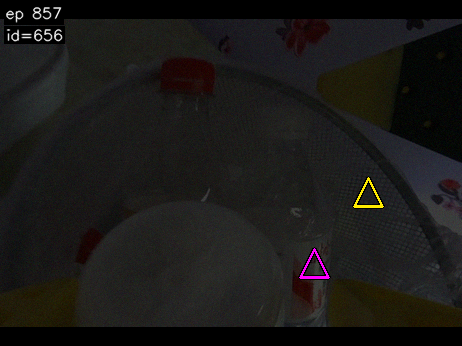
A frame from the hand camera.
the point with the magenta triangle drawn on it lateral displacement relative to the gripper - 6.1 cm to the right
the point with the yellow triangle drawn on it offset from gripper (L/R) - 12.6 cm to the right
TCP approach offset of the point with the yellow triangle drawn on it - 14.8 cm
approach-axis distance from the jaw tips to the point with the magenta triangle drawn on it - 6.6 cm
